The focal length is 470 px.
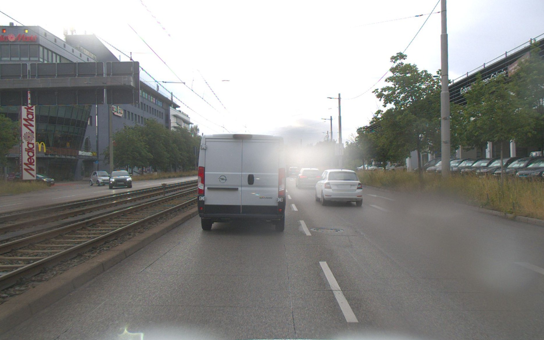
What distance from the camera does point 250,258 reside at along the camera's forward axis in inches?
317

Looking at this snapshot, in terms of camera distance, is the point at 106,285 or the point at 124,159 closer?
the point at 106,285

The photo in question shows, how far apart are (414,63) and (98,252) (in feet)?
80.0

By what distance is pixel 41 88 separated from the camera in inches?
1211

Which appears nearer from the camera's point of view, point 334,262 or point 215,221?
point 334,262

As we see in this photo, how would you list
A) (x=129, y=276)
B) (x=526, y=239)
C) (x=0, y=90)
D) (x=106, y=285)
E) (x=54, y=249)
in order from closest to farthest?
(x=106, y=285), (x=129, y=276), (x=54, y=249), (x=526, y=239), (x=0, y=90)

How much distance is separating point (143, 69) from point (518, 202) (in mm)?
19893

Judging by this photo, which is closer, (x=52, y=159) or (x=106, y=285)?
(x=106, y=285)

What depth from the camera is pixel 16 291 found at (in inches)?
233

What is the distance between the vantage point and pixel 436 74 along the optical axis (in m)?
28.9

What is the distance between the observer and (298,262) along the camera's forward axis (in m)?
7.69

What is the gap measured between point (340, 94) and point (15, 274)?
208ft

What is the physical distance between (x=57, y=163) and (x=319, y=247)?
74481 mm

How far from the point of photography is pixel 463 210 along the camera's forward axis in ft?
56.7

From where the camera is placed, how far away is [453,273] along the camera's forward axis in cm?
704

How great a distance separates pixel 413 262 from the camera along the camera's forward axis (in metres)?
7.92

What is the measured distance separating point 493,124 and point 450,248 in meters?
10.8

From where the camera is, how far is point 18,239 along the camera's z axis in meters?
9.97

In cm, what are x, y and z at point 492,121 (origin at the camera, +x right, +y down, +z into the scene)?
(872, -183, 1844)

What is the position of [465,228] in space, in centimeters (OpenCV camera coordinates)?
(512, 147, 1238)

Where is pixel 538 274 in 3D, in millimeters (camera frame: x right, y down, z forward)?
(3974, 1483, 6978)

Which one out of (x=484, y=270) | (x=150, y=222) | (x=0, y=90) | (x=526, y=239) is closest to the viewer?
(x=484, y=270)

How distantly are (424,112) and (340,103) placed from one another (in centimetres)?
3949
